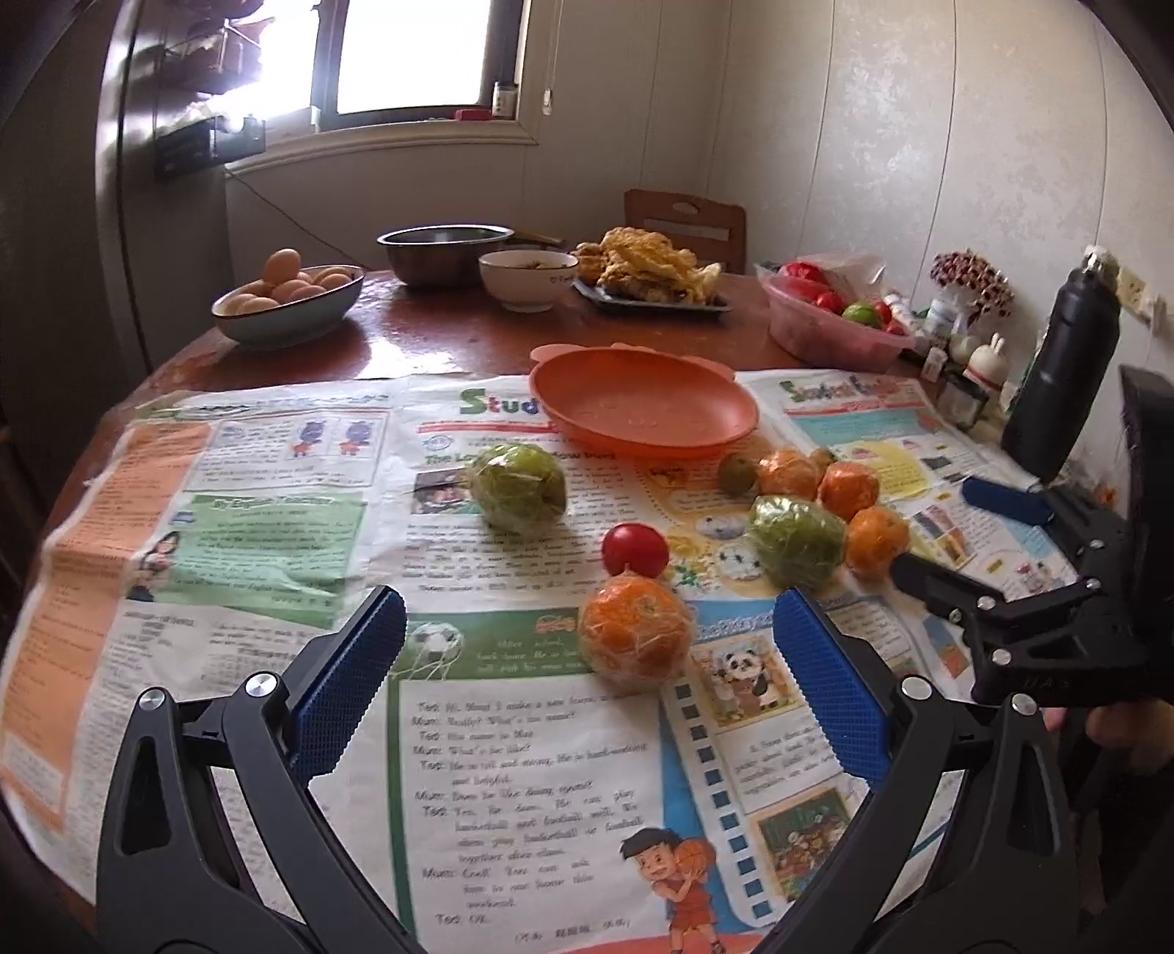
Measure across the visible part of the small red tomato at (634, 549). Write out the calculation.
Actual span ≈ 3.0 cm
Endpoints: (601, 548), (669, 552)
Apparent span = √((669 − 601)² + (552 − 548)²) = 68 px
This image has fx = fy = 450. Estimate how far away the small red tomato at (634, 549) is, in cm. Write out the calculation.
Depth = focal length × actual span ÷ apparent span = 450 × 3.0 ÷ 68 = 19.9 cm
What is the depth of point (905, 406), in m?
0.41
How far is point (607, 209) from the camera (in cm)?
128.1
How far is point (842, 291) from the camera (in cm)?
53.5
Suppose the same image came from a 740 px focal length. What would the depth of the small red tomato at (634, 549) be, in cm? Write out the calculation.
Depth = focal length × actual span ÷ apparent span = 740 × 3.0 ÷ 68 = 32.6 cm
